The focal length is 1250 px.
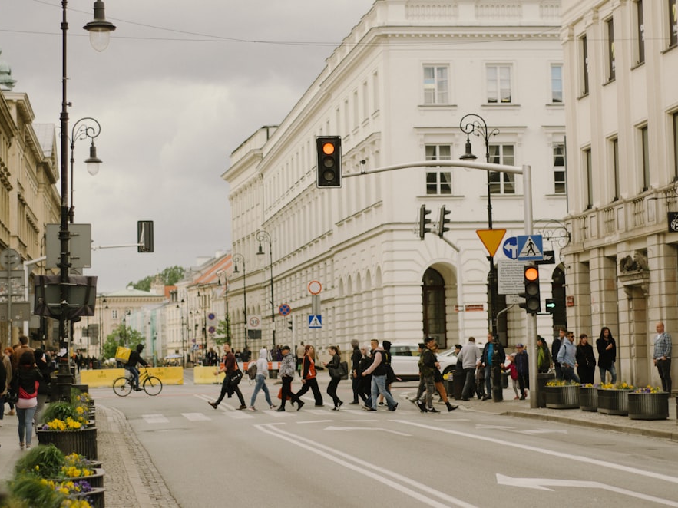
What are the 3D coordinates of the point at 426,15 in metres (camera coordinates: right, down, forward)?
(4.42, -12.04, 63.21)

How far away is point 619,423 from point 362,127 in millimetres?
46558

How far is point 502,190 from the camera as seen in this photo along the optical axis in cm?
6338

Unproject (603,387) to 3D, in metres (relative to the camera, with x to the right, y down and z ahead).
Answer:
(5.37, 2.72, 25.47)

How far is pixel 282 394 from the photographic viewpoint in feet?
108

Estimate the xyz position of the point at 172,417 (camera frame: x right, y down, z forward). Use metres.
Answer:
(-4.22, 4.13, 31.61)

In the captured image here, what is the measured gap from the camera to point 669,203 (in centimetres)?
3238

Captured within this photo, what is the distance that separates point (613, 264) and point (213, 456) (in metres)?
20.5

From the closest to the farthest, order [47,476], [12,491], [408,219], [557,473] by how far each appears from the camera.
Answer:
[12,491] < [47,476] < [557,473] < [408,219]

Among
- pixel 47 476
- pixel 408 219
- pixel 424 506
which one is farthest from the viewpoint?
pixel 408 219

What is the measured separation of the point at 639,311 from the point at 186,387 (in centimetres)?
2636

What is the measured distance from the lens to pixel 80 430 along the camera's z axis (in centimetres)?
1585

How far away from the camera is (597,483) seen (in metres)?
14.0

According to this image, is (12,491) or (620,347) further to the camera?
(620,347)

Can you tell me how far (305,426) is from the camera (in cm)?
2618

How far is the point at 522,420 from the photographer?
26.7 m

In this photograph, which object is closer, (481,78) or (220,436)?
(220,436)

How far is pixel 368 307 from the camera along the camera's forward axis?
66.6 metres

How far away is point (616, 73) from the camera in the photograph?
1436 inches

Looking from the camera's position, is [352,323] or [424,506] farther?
[352,323]

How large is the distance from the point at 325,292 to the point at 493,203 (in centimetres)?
1905

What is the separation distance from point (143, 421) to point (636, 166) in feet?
51.0

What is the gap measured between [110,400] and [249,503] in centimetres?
3195
